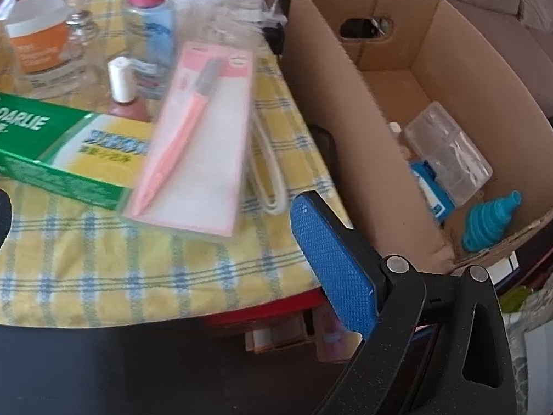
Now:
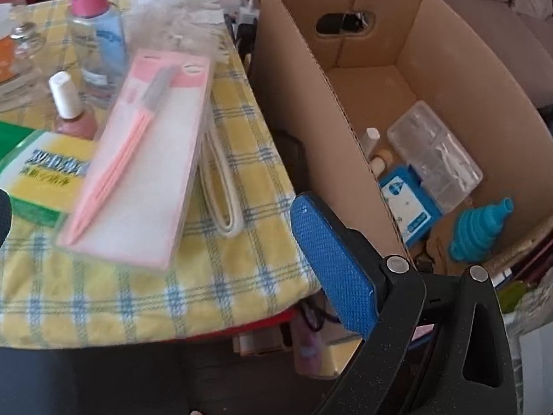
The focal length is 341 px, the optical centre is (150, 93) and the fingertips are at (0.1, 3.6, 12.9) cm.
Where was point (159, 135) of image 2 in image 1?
[212, 119]
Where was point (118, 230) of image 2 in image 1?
[181, 203]
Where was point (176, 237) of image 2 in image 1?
[236, 210]
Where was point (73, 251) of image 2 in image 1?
[140, 222]
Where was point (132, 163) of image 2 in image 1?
[190, 143]
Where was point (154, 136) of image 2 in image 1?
[207, 120]
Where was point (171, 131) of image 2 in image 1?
[223, 116]
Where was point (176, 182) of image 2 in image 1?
[232, 161]
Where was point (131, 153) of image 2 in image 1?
[189, 134]
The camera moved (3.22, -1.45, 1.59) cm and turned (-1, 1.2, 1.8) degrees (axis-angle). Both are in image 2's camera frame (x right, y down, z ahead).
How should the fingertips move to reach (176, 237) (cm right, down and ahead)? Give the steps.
In image 1: (236, 210)
Lens distortion: too large to triangulate
Depth ≈ 16.2 cm
Right of the camera ≈ 1.4 cm
Down from the camera ≈ 7.3 cm
From the fingertips = (right, down, depth) − fingertips = (1.4, 7.3, 16.2) − (0.1, 3.6, 12.9) = (1.3, 3.7, 3.3) cm
Is that point where the fingertips would close? no
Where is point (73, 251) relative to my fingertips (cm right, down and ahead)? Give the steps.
In image 1: (140, 222)
Lens distortion: too large to triangulate
Depth ≈ 15.9 cm
Right of the camera ≈ -3.9 cm
Down from the camera ≈ 8.1 cm
From the fingertips = (right, down, depth) − fingertips = (-3.9, 8.1, 15.9) − (0.1, 3.6, 12.9) = (-4.0, 4.5, 3.0) cm
Is that point where the fingertips would close? no
